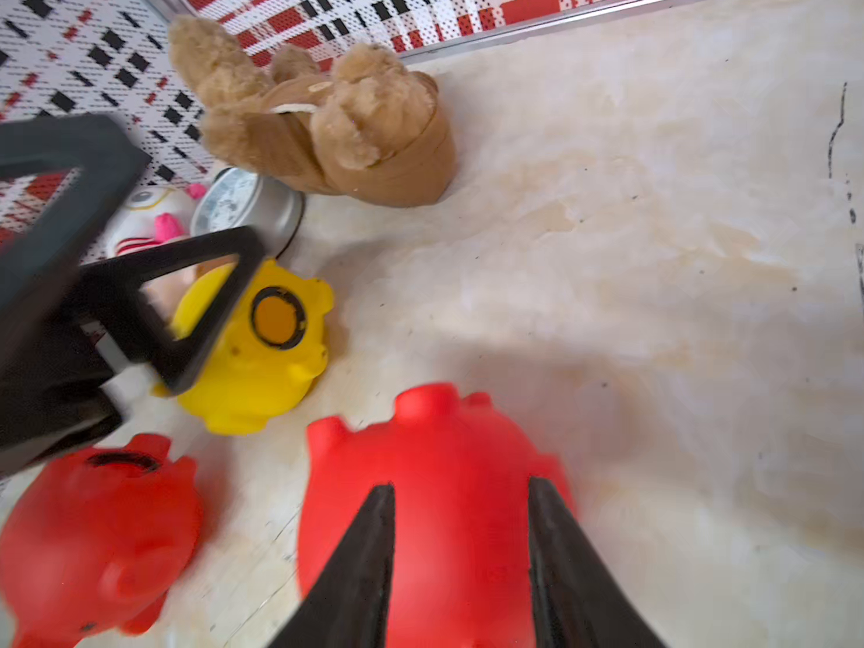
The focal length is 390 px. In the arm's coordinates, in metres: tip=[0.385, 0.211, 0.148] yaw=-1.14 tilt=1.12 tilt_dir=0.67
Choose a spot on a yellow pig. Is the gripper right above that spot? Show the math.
Yellow pig: pixel (267, 384)
Spot straight below the gripper: (576, 548)
Gap right in the image: about -0.187 m
Gap up in the image: about 0.091 m
Image right, in the arm's axes = (cos(yaw), sin(yaw)) = (cos(-1.14), sin(-1.14)) = (0.418, -0.909)
Image up, in the arm's axes = (-sin(yaw), cos(yaw)) = (0.909, 0.418)
Move = gap right * image right + gap up * image up = -0.187 * (0.418, -0.909) + 0.091 * (0.909, 0.418) = (0.005, 0.208) m
Target = tip + move = (0.385, 0.211) + (0.005, 0.208) = (0.390, 0.419) m
Length of the move = sqrt(0.005^2 + 0.208^2) = 0.208 m
Lined up (within 0.02 m)? 0.208 >= 0.02, so no
